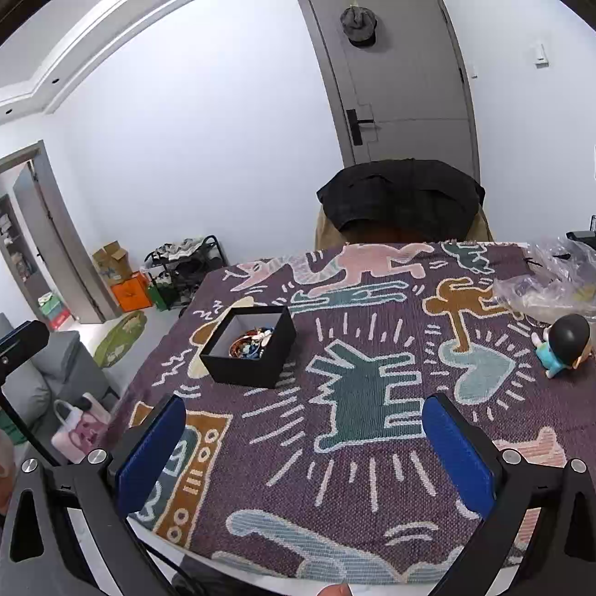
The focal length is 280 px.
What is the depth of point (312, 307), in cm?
51.6
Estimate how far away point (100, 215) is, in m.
2.014
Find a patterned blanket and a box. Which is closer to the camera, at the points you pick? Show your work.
Patterned blanket: pixel (317, 477), depth ≈ 26.6 cm
Box: pixel (264, 371), depth ≈ 36.2 cm
Comparison: 26.6 < 36.2
Closer to the camera: patterned blanket
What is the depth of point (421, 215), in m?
0.702
